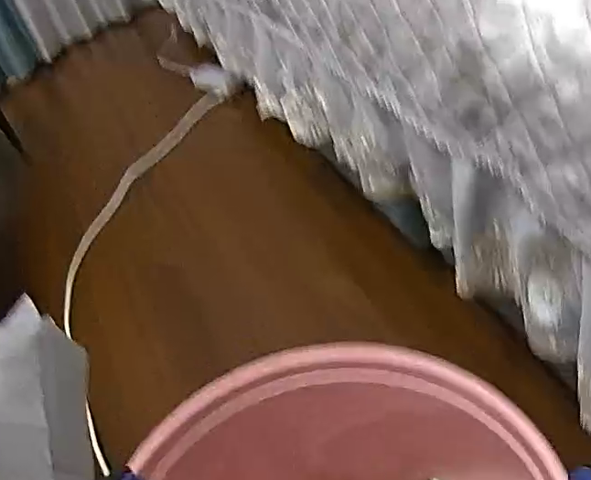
- distance from the pink bin located at (x=209, y=446) to the surface at (x=208, y=104): 97.7 cm
- the pink bin located at (x=209, y=446) depth from viewpoint: 31.0 cm
- farther from viewpoint the surface at (x=208, y=104) vs the surface at (x=100, y=403): The surface at (x=208, y=104)
- the surface at (x=110, y=19) z distance from camera: 197.7 cm
- closer: the surface at (x=50, y=118) or the surface at (x=221, y=54): The surface at (x=221, y=54)
- the surface at (x=407, y=251) z distance from camera: 71.4 cm
- direct distance the surface at (x=110, y=19)–the surface at (x=302, y=218): 160.0 cm
